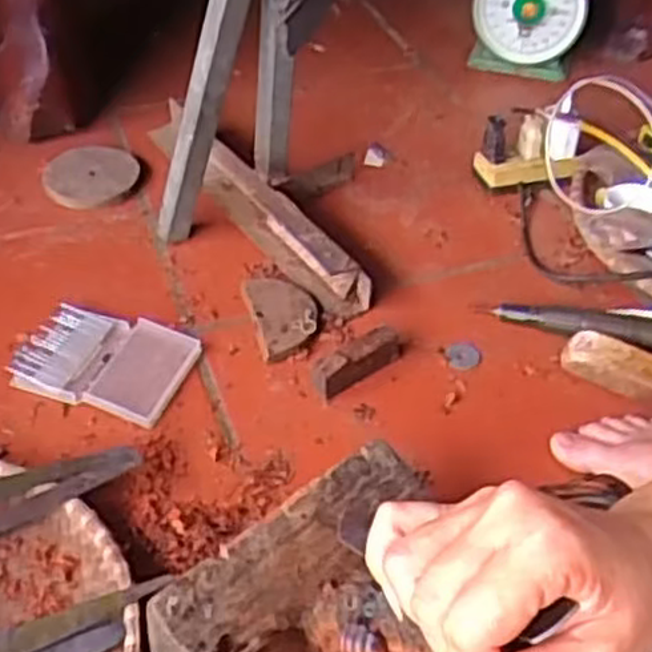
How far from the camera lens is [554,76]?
1143mm

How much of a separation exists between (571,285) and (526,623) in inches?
22.28

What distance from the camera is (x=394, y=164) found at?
1.003 meters

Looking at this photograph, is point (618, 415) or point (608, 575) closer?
point (608, 575)

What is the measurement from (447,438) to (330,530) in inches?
6.90

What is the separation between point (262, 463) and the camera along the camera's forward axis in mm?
702

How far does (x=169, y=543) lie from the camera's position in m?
0.642

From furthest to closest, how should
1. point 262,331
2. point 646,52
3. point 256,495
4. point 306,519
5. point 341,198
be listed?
point 646,52 → point 341,198 → point 262,331 → point 256,495 → point 306,519

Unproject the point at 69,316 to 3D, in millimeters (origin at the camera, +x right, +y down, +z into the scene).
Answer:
(-224, -9, 797)

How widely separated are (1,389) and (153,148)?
0.366m

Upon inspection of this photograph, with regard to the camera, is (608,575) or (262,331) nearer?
(608,575)

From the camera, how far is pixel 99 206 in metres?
0.929

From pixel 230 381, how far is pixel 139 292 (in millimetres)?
145

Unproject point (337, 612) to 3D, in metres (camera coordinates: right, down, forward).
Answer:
(0.005, 0.134, 0.434)

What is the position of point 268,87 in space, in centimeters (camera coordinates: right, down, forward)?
(-5.4, -22.1, 84.4)

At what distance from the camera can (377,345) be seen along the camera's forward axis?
76.4cm

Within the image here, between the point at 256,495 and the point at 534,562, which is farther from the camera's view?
the point at 256,495

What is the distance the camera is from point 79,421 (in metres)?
0.728

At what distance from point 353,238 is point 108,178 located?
0.268m

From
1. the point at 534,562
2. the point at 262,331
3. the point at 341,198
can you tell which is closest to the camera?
the point at 534,562

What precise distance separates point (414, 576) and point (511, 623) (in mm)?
41

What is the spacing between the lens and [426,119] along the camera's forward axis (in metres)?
1.075

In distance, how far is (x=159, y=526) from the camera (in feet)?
2.140
